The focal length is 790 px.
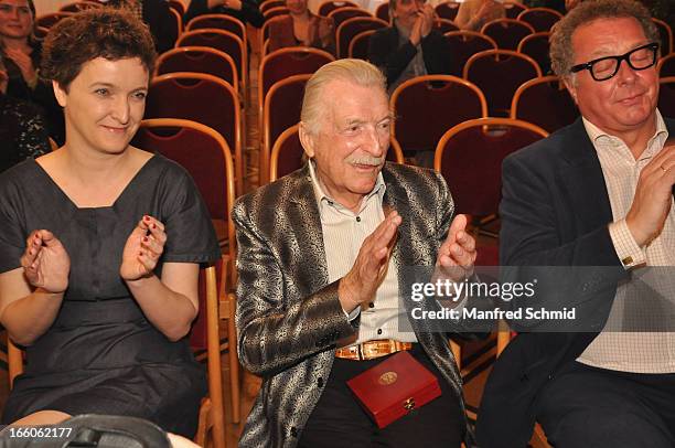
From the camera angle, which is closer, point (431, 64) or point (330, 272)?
point (330, 272)

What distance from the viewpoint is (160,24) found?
6.54 m

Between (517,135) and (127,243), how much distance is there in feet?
5.84

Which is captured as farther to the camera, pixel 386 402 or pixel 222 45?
pixel 222 45

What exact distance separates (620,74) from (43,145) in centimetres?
178

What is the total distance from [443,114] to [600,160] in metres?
2.09

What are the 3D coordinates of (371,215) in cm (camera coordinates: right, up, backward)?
(9, 2, -212)

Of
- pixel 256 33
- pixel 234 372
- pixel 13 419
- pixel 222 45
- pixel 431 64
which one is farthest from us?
pixel 256 33

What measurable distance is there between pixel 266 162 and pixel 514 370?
172 centimetres

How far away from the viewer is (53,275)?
1.76 metres

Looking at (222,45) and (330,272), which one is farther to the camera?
(222,45)

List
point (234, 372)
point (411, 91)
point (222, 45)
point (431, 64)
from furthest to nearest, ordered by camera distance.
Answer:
point (222, 45)
point (431, 64)
point (411, 91)
point (234, 372)

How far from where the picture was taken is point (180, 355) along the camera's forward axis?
213 centimetres

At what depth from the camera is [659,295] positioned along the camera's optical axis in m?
2.04

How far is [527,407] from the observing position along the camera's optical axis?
2076mm

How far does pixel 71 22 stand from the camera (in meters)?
2.06

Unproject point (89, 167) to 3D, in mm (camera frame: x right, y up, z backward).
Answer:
(-651, 149, -2088)

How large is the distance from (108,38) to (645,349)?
1.57 meters

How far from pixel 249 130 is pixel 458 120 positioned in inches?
131

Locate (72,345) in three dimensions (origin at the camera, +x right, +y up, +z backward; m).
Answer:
(-0.68, -0.31, -2.03)

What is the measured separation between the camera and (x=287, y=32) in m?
5.84

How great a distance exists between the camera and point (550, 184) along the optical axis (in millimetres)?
2098

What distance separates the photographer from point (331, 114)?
202 cm
